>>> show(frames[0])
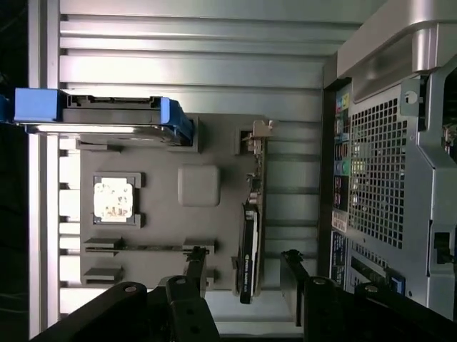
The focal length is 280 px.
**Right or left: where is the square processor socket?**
Left.

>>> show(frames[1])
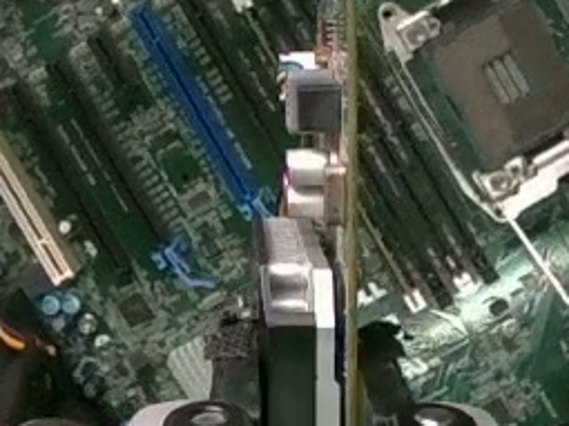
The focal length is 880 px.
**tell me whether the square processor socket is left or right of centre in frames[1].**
Right.

